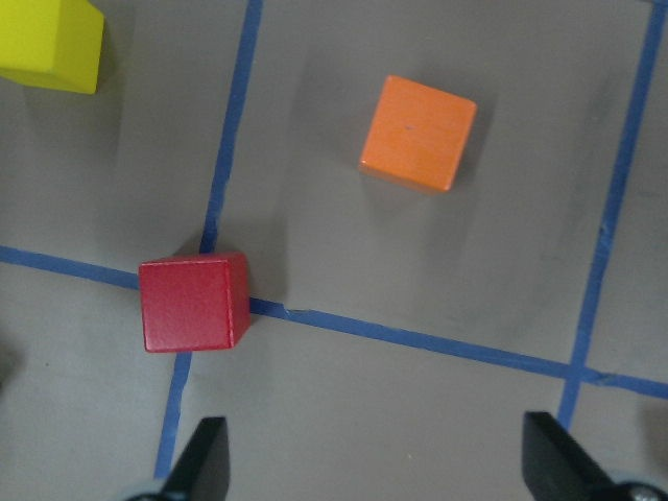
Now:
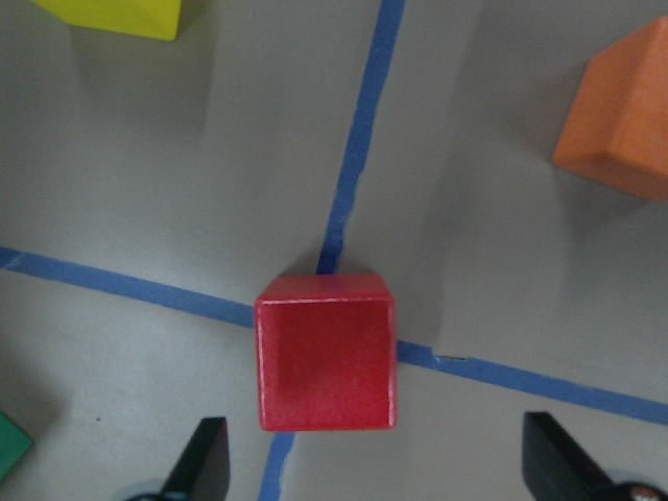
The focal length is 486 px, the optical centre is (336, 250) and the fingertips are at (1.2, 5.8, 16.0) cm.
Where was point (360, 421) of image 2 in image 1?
[209, 343]
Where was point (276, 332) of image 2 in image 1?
[153, 286]
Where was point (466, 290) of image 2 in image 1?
[305, 262]
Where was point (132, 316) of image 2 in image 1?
[69, 288]
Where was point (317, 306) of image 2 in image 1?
[180, 267]
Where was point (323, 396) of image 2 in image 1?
[185, 327]
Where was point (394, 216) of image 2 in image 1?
[252, 211]
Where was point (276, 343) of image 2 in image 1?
[153, 294]
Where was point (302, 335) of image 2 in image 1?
[170, 287]
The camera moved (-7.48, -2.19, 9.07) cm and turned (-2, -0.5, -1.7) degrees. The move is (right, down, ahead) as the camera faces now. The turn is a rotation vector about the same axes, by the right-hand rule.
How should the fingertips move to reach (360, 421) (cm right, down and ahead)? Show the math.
Match in image 1: (209, 343)
Lens distortion: small
Corrected for the turn = (209, 343) rotated by (2, 0.5, 1.7) degrees = (212, 322)
Parallax in x = 212 − 360 = -148 px
Pixels from centre = 212 − 336 = -124 px
Depth = (focal length × move right − pixels from centre × move ahead) / parallax = (486 × (-7.48) − (-124) × 9.07) / (-148) = (-3635.28 − (-1124.68)) / (-148) = -2510.6 / (-148) = 17.0 cm
Right of the camera = (x − centre x) × depth / focal length = (360 − 336) × 17.0 / 486 = 0.8 cm
Down from the camera = (y − centre y) × depth / focal length = (421 − 250) × 17.0 / 486 = 6.0 cm
From the fingertips = (right, down, depth) − fingertips = (0.8, 6.0, 17.0) − (1.2, 5.8, 16.0) = (-0.4, 0.2, 1.0) cm
Would the fingertips close on that exact spot? maybe
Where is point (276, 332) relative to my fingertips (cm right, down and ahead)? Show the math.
Match in image 1: (153, 286)
Lens distortion: small
Corrected for the turn = (153, 286) rotated by (2, 0.5, 1.7) degrees = (157, 264)
Parallax in x = 157 − 276 = -119 px
Pixels from centre = 157 − 336 = -179 px
Depth = (focal length × move right − pixels from centre × move ahead) / parallax = (486 × (-7.48) − (-179) × 9.07) / (-119) = (-3635.28 − (-1623.53)) / (-119) = -2011.75 / (-119) = 16.9 cm
Right of the camera = (x − centre x) × depth / focal length = (276 − 336) × 16.9 / 486 = -2.1 cm
Down from the camera = (y − centre y) × depth / focal length = (332 − 250) × 16.9 / 486 = 2.9 cm
From the fingertips = (right, down, depth) − fingertips = (-2.1, 2.9, 16.9) − (1.2, 5.8, 16.0) = (-3.3, -2.9, 0.9) cm
Would the fingertips close on that exact spot? no
